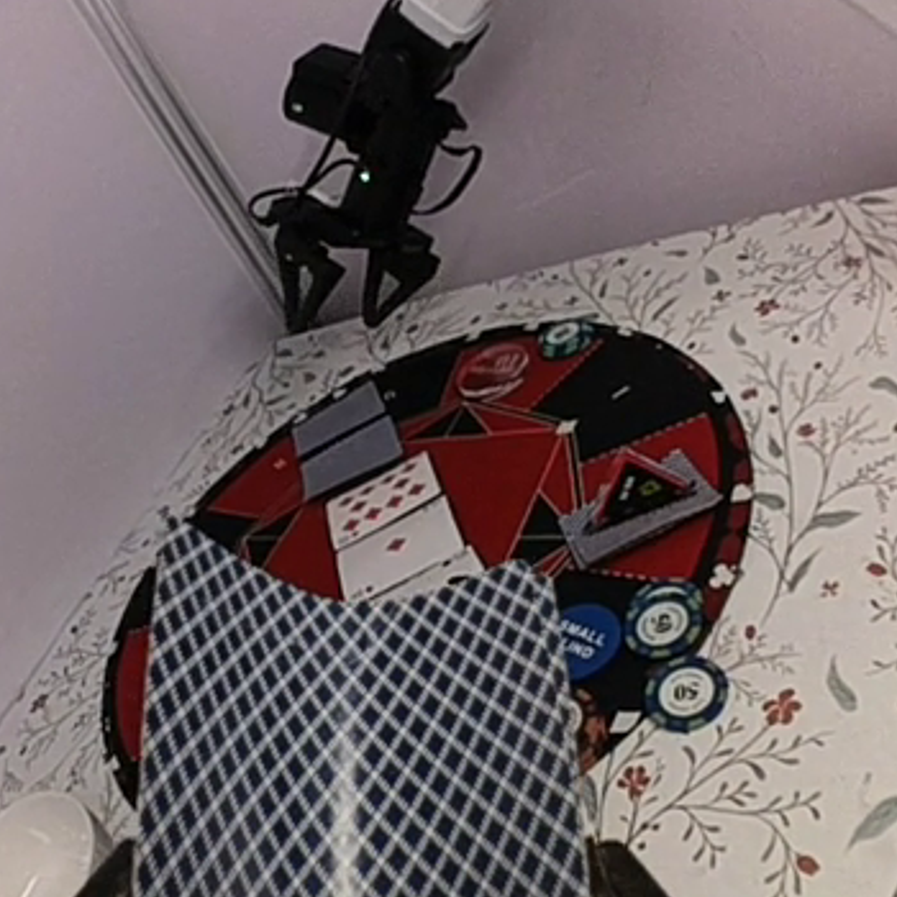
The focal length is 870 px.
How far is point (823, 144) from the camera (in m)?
0.66
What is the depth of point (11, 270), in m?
0.72
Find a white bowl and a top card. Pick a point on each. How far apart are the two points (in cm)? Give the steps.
White bowl: pixel (11, 882), depth ~ 43.2 cm
Top card: pixel (411, 485), depth ~ 61.8 cm
Offset across the image ~ 32.5 cm
Depth offset = 61.8 - 43.2 = 18.6 cm
Total distance = sqrt(offset across the image**2 + depth offset**2) = sqrt(32.5**2 + 18.6**2) = 37.4 cm
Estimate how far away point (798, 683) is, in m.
0.35
